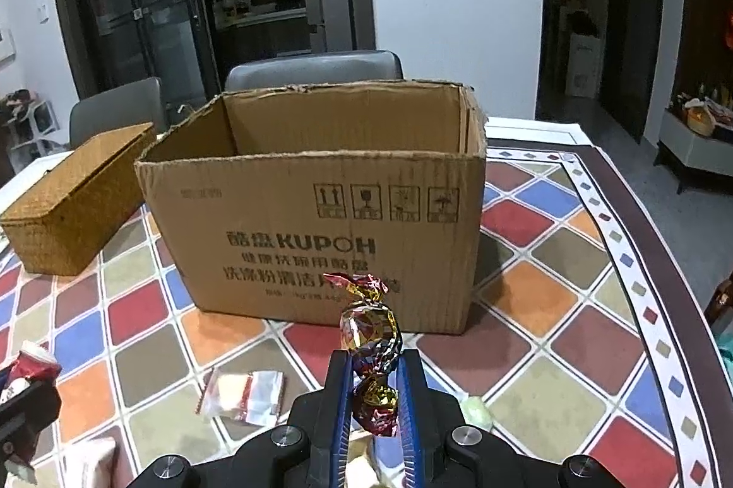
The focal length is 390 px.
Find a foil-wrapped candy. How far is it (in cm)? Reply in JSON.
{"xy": [369, 330], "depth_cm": 11.5}
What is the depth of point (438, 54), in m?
1.235
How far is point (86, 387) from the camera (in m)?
0.260
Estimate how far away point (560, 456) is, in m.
0.204
